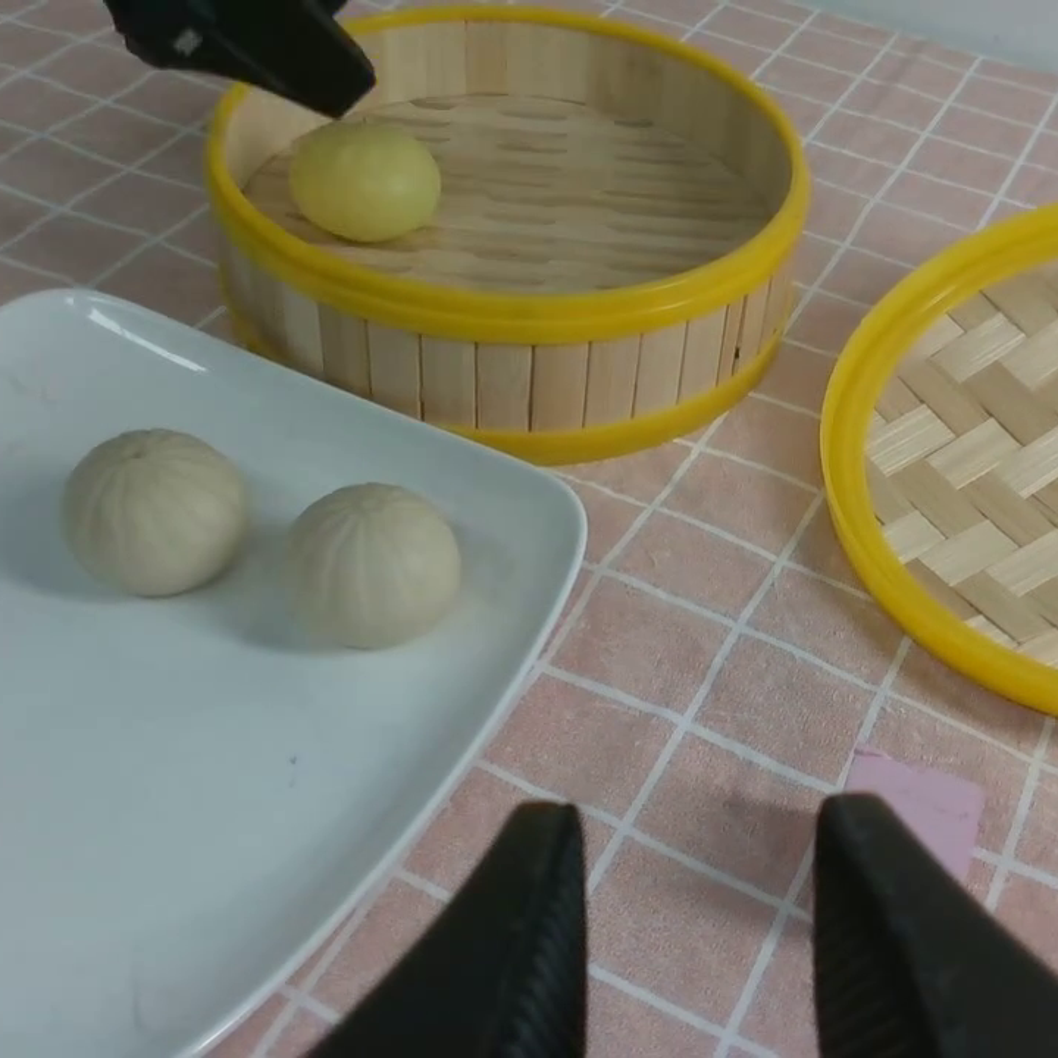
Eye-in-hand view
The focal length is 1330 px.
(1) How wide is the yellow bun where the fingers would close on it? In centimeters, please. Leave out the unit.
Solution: 5.4
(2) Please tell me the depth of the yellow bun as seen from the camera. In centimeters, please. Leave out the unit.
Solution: 48.6
